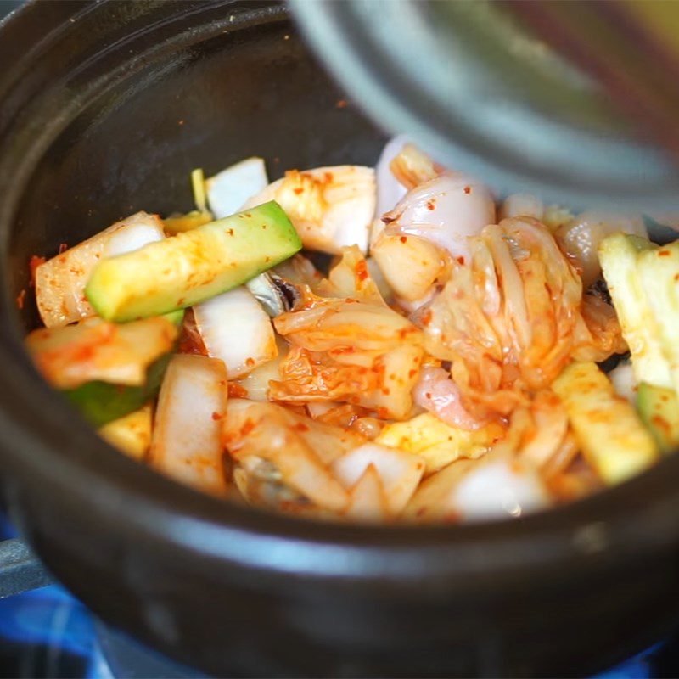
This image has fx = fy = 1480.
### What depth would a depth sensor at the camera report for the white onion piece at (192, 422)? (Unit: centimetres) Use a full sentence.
From where the picture was taken, the white onion piece at (192, 422) is about 39.2 centimetres away.

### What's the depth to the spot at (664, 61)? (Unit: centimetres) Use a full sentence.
The camera sees the spot at (664, 61) at a depth of 34.9 centimetres.

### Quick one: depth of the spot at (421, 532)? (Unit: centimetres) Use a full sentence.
The camera's distance to the spot at (421, 532) comes out to 31.3 centimetres.

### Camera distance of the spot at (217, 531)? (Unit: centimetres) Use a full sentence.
In this image, the depth of the spot at (217, 531) is roughly 31.4 centimetres.

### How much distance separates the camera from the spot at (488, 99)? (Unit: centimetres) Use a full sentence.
The camera sees the spot at (488, 99) at a depth of 34.6 centimetres.

